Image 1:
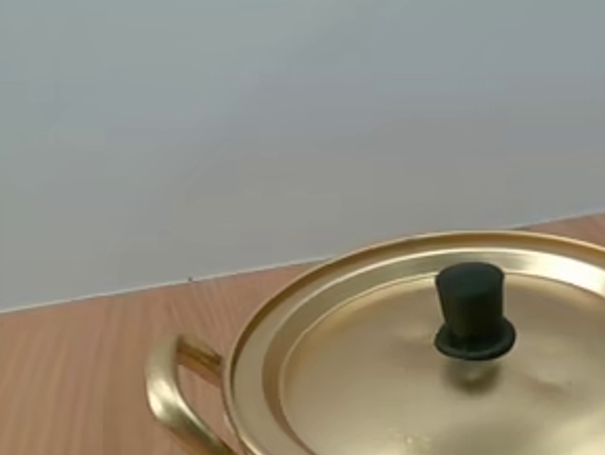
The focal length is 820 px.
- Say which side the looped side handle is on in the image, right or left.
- left
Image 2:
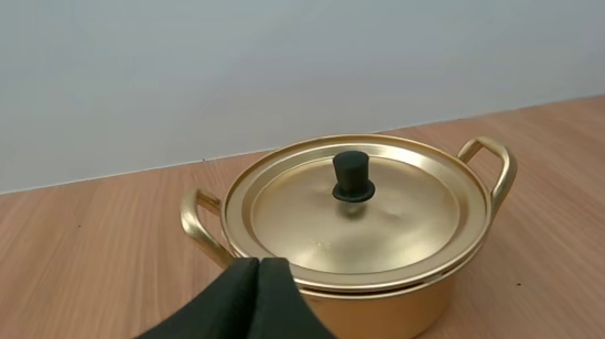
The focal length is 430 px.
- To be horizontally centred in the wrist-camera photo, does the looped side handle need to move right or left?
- right
